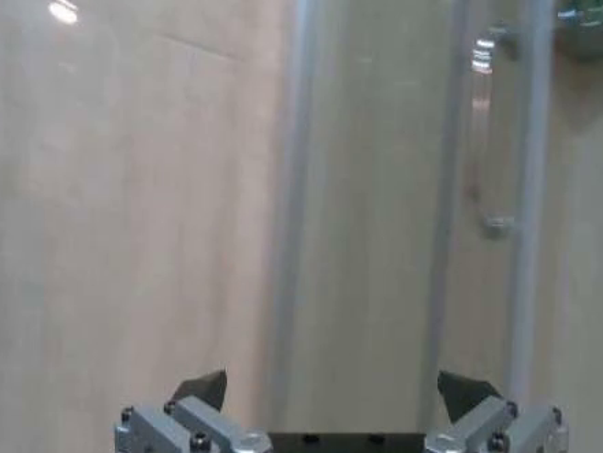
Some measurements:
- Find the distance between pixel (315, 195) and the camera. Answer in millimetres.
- 749 mm.
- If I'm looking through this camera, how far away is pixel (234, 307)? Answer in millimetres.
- 797 mm.
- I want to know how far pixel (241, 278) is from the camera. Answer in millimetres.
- 800 mm.
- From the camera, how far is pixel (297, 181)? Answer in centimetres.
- 79.3 cm.
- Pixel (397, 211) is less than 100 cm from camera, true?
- Yes.
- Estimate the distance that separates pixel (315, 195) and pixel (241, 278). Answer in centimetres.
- 17.8 cm.
